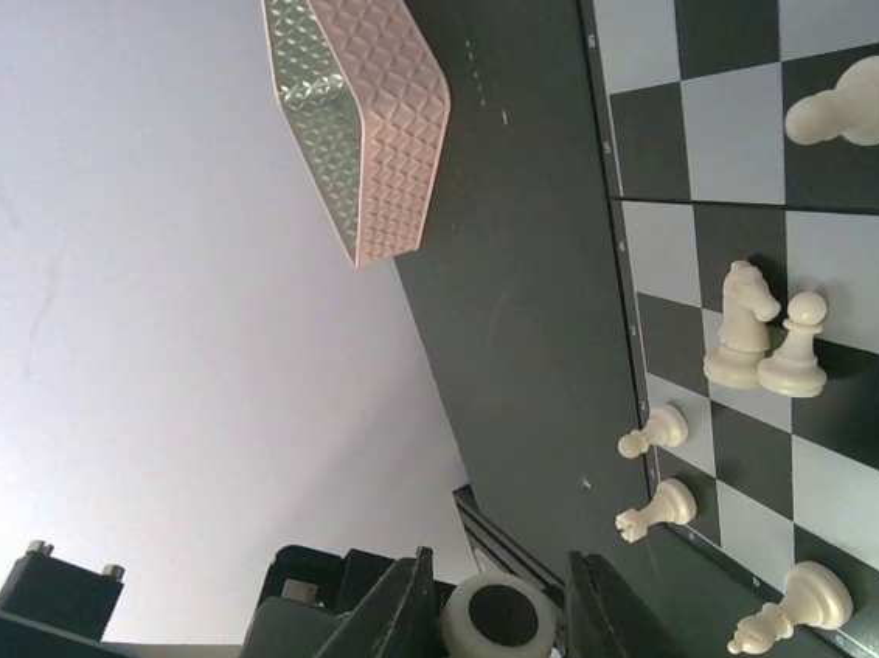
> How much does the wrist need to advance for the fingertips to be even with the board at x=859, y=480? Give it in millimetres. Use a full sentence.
Along the gripper's pointing direction, the board at x=859, y=480 lies ahead of the fingertips by 58 mm.
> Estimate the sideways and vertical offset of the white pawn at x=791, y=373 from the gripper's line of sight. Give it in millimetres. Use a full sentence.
The lateral and vertical move bringing the gripper in line with the white pawn at x=791, y=373 is 71 mm to the right and 8 mm up.
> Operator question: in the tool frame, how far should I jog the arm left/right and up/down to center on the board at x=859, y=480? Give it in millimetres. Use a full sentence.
The alignment correction needed for the board at x=859, y=480 in the end effector's frame is 93 mm to the right and 20 mm down.
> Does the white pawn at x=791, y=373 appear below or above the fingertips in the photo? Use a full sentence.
The white pawn at x=791, y=373 appears above the fingertips in the photo.
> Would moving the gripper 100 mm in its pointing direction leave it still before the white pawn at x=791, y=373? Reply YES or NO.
NO.
